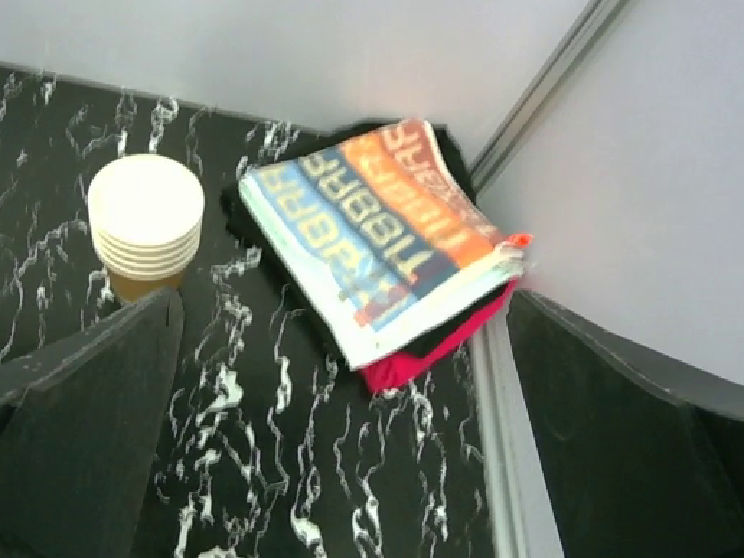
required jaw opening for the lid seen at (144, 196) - 9 centimeters.
